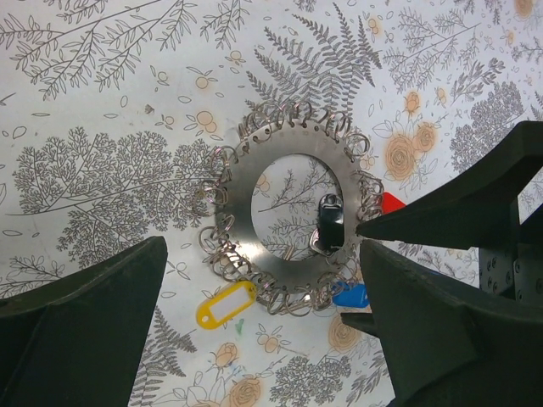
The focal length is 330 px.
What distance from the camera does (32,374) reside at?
0.218ft

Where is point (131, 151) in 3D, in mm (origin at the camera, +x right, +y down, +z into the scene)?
(-85, -35, 212)

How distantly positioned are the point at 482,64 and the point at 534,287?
32.4 centimetres

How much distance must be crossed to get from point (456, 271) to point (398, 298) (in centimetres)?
32.3

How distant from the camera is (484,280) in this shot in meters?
0.205

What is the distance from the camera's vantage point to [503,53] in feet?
1.269

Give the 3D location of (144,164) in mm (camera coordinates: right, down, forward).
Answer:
(-78, -28, 216)

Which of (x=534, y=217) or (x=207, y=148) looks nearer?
(x=534, y=217)

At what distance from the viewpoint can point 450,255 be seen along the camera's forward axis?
36.8cm

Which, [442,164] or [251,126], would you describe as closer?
[251,126]

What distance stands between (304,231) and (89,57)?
193mm

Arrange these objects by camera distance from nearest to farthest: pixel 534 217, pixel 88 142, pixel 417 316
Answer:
pixel 417 316 < pixel 534 217 < pixel 88 142

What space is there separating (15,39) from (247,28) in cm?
14.3

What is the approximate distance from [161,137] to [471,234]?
20.7 cm

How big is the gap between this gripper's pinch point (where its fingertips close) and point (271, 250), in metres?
0.116

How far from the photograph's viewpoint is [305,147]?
0.266m

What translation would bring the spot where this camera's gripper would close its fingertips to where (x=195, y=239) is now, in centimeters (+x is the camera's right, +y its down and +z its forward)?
(-4.8, 0.5, 8.6)

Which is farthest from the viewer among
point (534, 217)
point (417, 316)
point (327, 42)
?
point (327, 42)

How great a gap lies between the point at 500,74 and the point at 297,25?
0.282 meters

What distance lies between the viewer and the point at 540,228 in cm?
16.1

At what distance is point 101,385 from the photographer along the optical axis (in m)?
0.093

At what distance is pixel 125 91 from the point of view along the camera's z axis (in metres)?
0.207

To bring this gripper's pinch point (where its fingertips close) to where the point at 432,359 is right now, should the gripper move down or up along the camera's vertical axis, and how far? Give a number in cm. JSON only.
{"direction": "down", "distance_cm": 2.2}

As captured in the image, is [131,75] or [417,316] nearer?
[417,316]

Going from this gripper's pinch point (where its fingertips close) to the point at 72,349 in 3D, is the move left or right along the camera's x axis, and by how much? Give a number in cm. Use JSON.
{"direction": "left", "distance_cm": 4.5}

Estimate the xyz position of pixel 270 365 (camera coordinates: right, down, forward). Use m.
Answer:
(0.004, 0.130, 0.271)

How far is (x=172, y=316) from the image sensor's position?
0.231 meters
